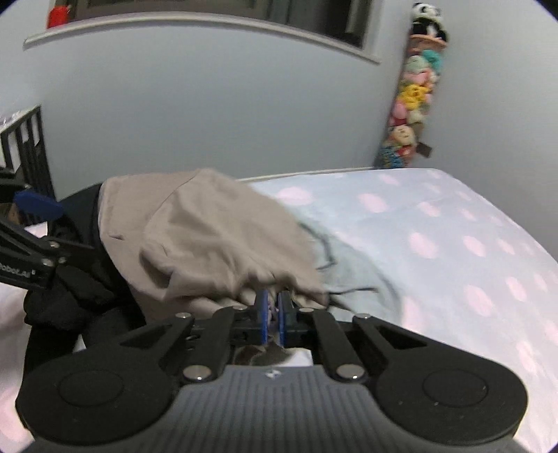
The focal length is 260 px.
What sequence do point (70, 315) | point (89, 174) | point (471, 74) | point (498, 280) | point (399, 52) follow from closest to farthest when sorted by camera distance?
point (70, 315)
point (498, 280)
point (89, 174)
point (471, 74)
point (399, 52)

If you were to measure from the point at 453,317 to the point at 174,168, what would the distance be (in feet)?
3.795

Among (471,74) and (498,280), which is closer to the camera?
(498,280)

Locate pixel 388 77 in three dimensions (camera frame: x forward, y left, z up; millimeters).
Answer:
(1378, -727, 1040)

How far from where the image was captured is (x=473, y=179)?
1.293 m

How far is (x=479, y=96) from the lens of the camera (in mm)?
1079

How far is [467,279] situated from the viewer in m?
0.356

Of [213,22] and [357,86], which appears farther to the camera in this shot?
[357,86]

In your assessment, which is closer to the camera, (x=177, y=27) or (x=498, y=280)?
(x=498, y=280)

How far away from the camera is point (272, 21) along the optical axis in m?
0.890

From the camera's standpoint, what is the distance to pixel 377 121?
5.146 feet

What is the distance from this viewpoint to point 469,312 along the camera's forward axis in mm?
298

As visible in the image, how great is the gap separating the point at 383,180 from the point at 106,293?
640 mm

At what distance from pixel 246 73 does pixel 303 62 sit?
0.313 metres

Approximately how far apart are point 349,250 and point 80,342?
1.072 feet

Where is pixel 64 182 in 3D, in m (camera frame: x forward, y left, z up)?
(0.810, 0.923, 0.220)

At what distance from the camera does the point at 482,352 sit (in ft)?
0.787

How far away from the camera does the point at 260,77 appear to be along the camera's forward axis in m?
1.024

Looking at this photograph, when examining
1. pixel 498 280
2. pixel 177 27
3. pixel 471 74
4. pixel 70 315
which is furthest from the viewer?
pixel 471 74

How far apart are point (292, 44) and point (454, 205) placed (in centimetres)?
100.1

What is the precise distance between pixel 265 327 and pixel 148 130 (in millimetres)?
1088

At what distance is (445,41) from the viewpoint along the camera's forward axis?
1062 mm

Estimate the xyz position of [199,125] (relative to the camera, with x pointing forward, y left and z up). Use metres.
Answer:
(1.025, 0.350, 0.476)
